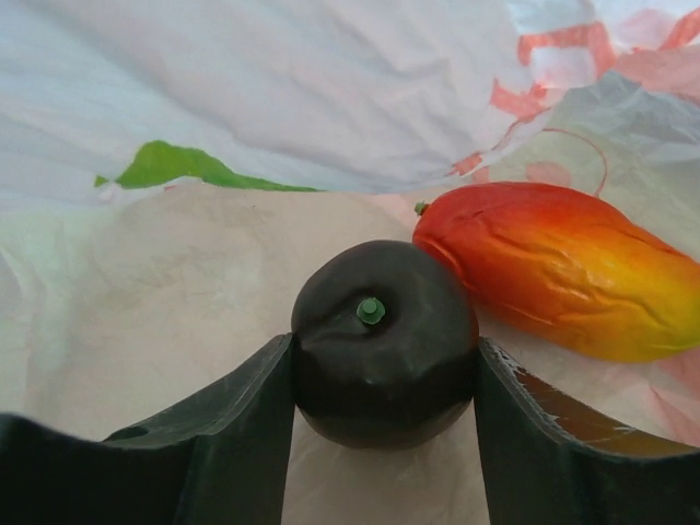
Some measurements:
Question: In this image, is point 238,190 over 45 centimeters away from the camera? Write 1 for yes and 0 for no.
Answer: 0

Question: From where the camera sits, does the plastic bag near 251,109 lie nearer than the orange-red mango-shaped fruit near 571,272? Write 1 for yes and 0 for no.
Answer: 0

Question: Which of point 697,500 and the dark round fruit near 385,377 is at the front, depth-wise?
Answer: point 697,500

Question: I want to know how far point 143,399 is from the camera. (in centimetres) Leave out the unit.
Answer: 18.1

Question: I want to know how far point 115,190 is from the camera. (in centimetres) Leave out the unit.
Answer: 25.0

